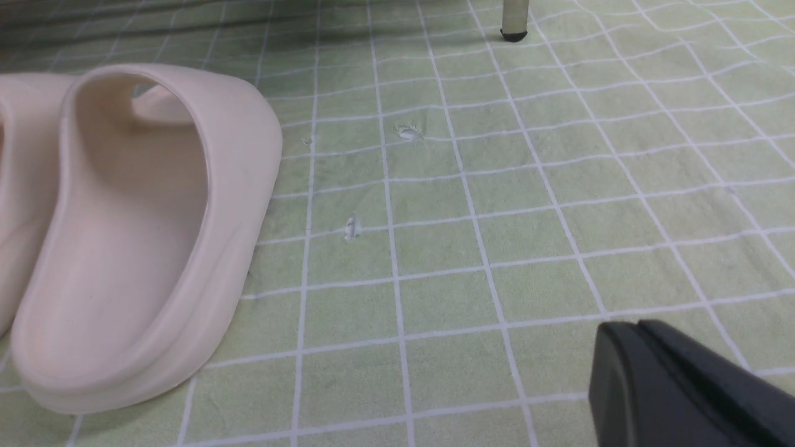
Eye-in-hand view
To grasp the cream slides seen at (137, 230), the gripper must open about 10.0cm.
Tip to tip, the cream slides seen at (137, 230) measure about 18.9cm.
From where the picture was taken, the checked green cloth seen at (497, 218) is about 32.8cm away.
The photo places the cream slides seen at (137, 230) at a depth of 31.6cm.
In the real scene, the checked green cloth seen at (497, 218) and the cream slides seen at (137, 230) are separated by 20.4cm, point to point.
